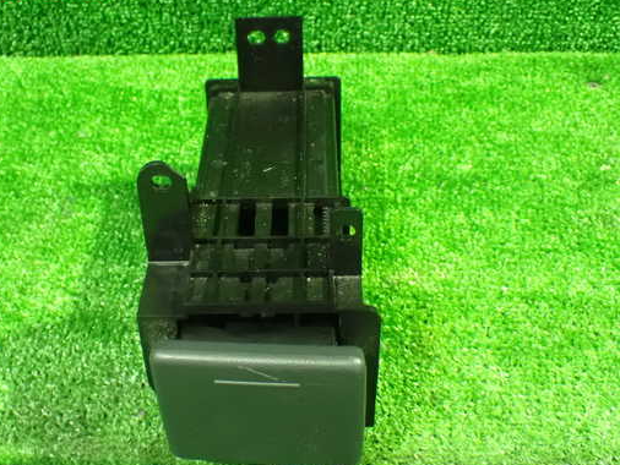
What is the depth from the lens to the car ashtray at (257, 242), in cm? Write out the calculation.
Edge pixels: (260, 17), (257, 464)
Real size parallel to the image plane ≈ 25.9 cm
Apparent size = √((260 − 257)² + (464 − 17)²) = 447 px
Focal length ≈ 870 px
Depth = focal length × real size ÷ apparent size = 870 × 25.9 ÷ 447 = 50.4 cm
